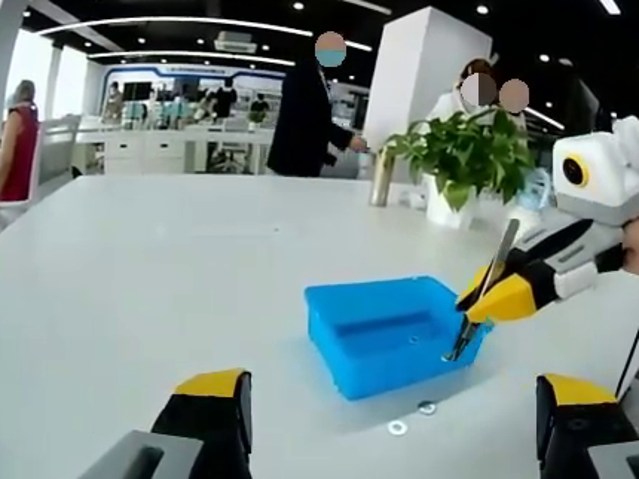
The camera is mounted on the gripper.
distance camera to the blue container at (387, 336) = 13.3 in.
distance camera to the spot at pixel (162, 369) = 10.2 in.
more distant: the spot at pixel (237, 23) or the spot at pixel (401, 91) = The spot at pixel (237, 23).
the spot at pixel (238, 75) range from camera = 176.8 in.
